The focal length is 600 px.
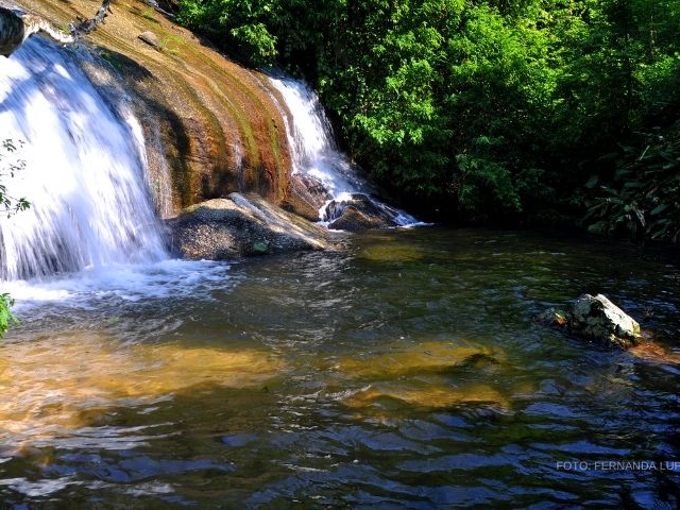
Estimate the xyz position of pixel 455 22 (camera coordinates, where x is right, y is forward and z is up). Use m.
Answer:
(3.36, 17.58, 6.77)

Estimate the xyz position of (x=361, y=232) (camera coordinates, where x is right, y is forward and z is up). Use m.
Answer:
(0.51, 14.08, 0.54)

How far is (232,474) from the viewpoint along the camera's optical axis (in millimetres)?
3753

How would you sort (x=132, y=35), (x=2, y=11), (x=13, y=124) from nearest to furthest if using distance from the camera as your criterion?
1. (x=2, y=11)
2. (x=13, y=124)
3. (x=132, y=35)

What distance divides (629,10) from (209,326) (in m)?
13.1

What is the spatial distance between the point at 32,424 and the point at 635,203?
1367cm

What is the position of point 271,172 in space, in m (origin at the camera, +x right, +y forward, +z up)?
(-1.60, 13.88, 1.91)

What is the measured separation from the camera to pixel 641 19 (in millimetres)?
14519

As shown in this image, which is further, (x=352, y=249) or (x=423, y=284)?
(x=352, y=249)

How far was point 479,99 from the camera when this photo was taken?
53.7ft

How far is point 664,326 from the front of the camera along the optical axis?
23.4 ft

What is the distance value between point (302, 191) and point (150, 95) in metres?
4.64

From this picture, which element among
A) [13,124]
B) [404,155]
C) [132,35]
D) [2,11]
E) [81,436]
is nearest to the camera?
[2,11]

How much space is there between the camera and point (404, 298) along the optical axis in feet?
27.0

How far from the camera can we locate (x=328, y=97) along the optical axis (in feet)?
56.4

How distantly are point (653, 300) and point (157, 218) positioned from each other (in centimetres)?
804

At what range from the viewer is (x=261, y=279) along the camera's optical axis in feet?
29.9

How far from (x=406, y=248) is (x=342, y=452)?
8.25 metres

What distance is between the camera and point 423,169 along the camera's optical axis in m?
16.2

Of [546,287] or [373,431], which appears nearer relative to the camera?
[373,431]

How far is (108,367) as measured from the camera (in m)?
5.44

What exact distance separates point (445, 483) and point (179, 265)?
23.5 ft

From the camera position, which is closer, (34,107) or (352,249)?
(34,107)
